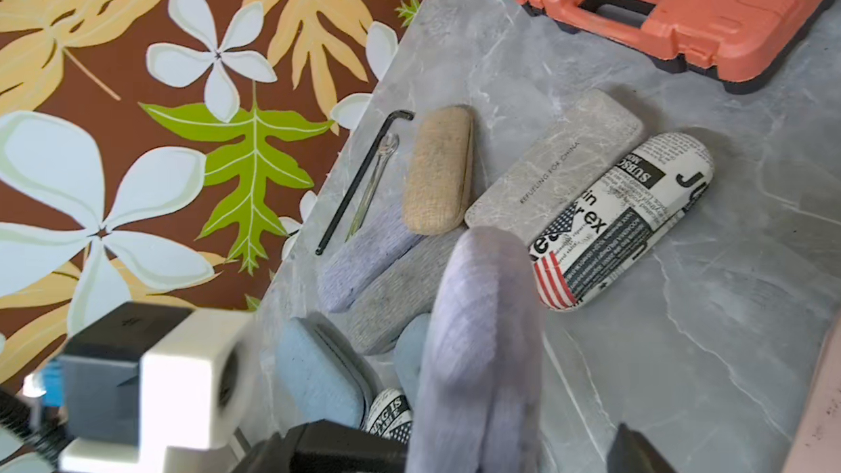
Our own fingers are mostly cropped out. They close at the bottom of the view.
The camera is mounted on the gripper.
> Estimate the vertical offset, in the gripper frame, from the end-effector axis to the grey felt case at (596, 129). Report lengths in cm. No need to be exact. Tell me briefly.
Move 3 cm down.
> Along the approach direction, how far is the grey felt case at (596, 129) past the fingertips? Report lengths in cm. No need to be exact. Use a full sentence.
In the gripper's forward direction, the gap from the tips to the grey felt case at (596, 129) measures 30 cm.
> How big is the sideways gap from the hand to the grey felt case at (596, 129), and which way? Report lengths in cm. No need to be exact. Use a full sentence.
The left-right offset of the grey felt case at (596, 129) with respect to the end effector is 13 cm right.
